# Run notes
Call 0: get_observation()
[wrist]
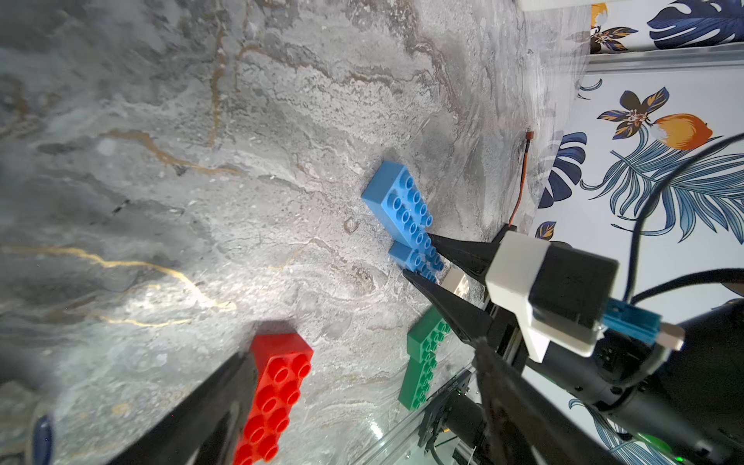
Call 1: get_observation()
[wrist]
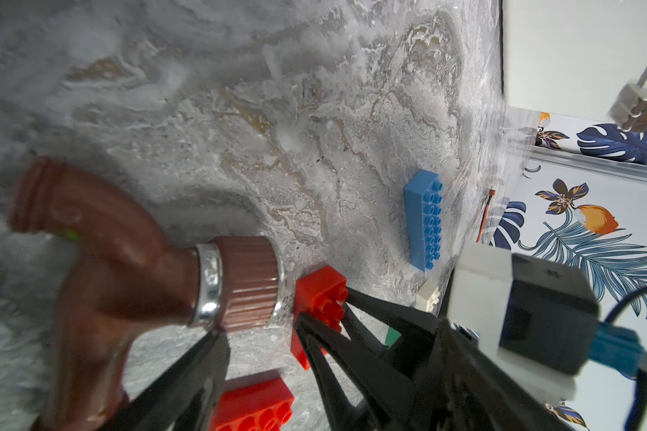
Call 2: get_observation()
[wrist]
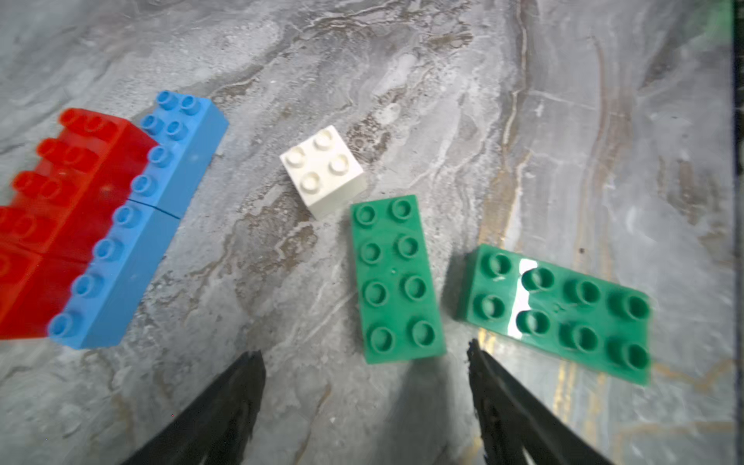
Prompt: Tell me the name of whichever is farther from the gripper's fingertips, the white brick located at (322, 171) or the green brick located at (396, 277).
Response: white brick

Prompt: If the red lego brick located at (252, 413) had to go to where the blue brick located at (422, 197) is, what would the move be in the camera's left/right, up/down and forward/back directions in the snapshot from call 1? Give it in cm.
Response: 13.1 right, then 12.8 up, then 7.3 forward

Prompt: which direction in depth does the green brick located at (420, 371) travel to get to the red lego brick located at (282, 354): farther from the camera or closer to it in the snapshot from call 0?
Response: closer

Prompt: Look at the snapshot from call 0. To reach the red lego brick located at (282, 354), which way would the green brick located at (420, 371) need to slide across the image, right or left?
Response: left

